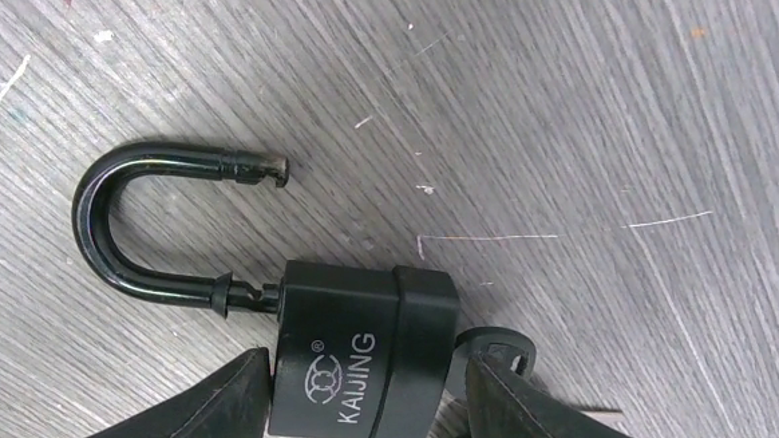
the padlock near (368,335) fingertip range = 1.3 centimetres.
